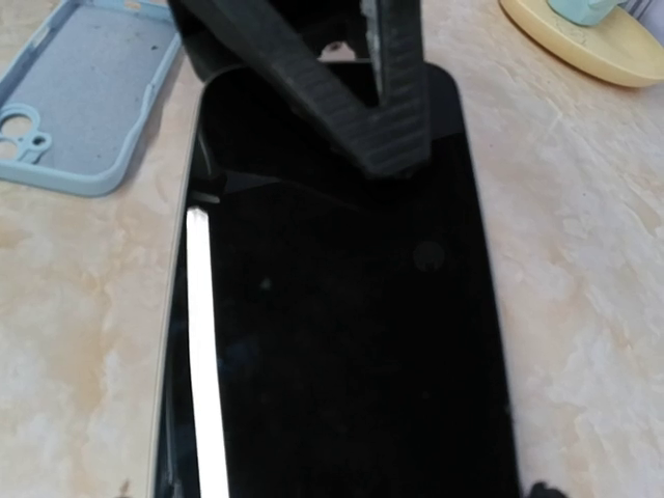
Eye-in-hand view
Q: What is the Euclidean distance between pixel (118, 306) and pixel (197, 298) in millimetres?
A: 87 mm
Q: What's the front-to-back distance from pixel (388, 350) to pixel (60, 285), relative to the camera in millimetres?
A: 76 mm
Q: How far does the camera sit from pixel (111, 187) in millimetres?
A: 218 mm
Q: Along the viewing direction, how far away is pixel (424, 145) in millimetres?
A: 116 mm
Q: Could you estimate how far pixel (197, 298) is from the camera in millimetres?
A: 118 mm
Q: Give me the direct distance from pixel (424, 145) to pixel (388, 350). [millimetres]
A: 46 mm
